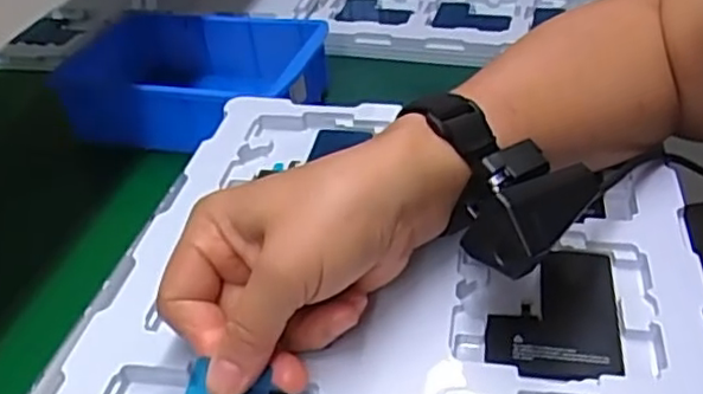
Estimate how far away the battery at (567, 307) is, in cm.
34.0
